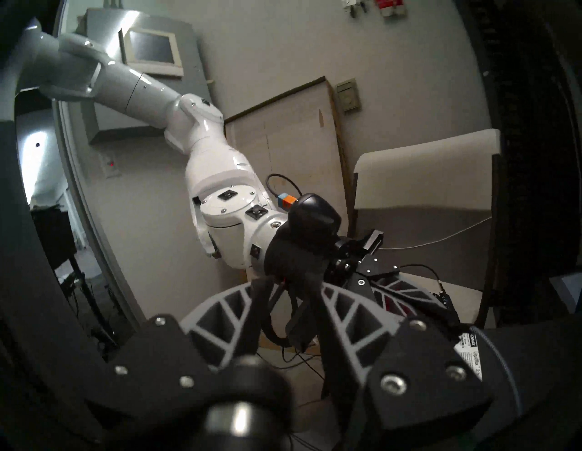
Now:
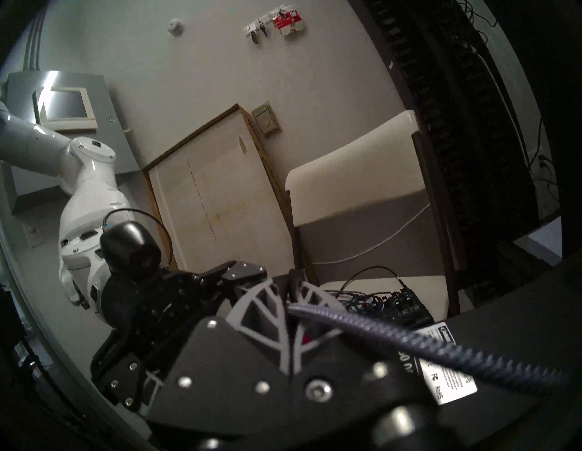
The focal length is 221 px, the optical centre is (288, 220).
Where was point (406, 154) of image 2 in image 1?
[481, 171]
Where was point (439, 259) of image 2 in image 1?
[482, 276]
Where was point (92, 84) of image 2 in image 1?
[182, 31]
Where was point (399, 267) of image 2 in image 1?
[442, 272]
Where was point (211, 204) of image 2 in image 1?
[279, 168]
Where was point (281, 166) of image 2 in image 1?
[353, 145]
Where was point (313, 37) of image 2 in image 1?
[412, 24]
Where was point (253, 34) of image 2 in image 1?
[352, 8]
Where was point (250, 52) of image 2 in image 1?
[345, 25]
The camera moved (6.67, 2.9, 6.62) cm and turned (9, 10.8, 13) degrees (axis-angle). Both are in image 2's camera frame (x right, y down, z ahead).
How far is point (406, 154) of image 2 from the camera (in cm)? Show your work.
Same point in image 1: (481, 171)
Lens distortion: too large to triangulate
Estimated depth ~ 52.3 cm
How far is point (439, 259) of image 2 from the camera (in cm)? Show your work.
Same point in image 1: (482, 276)
Lens distortion: too large to triangulate
Estimated depth ~ 90.5 cm
